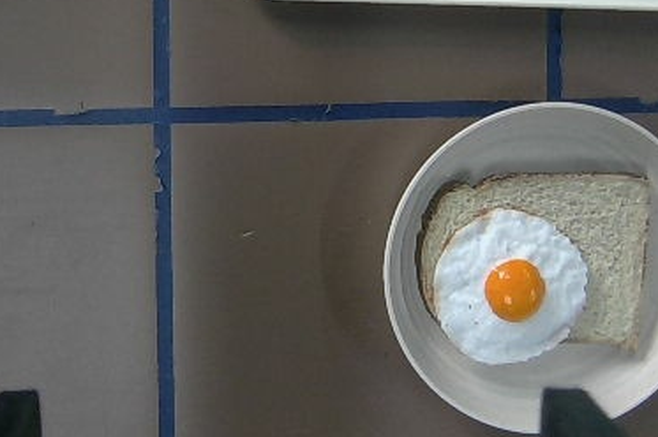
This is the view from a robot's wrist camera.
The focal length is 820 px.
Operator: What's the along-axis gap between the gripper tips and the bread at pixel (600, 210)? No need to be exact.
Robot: roughly 0.33m
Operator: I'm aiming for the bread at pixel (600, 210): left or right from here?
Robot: right
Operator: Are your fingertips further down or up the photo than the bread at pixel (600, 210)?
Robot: down
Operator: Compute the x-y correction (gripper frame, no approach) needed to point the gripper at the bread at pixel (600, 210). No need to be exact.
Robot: 0.21m to the right / 0.04m down
